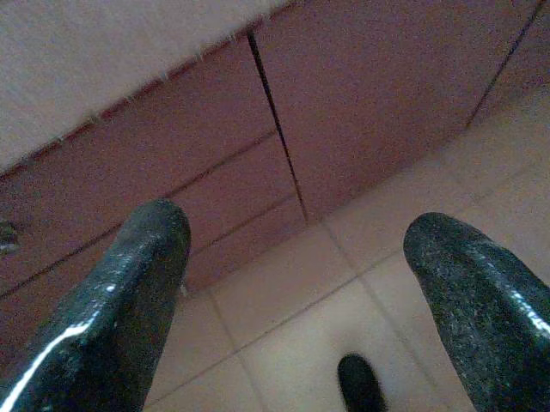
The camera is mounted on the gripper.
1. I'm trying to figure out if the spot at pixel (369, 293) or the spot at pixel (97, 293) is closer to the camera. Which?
The spot at pixel (97, 293).
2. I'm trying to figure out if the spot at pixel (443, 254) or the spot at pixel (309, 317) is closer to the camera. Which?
The spot at pixel (443, 254).
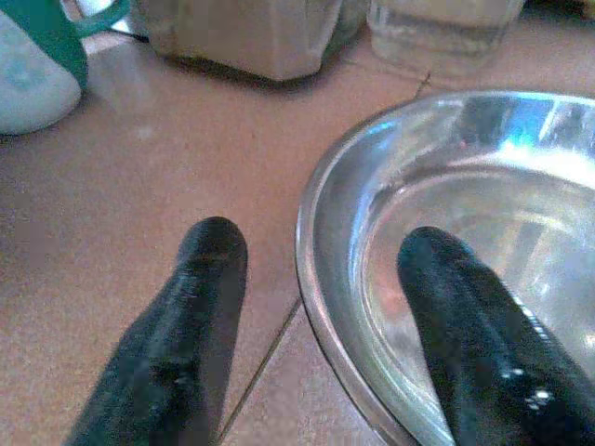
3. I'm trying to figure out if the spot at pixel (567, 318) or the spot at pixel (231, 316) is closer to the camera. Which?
The spot at pixel (231, 316).
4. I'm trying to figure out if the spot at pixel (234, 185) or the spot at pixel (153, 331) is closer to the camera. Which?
The spot at pixel (153, 331).
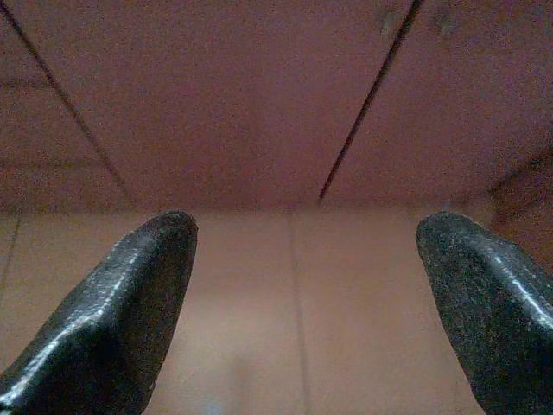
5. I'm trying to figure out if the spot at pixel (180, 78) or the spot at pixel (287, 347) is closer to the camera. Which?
The spot at pixel (180, 78).
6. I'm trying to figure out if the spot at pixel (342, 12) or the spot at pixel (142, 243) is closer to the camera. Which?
The spot at pixel (142, 243).
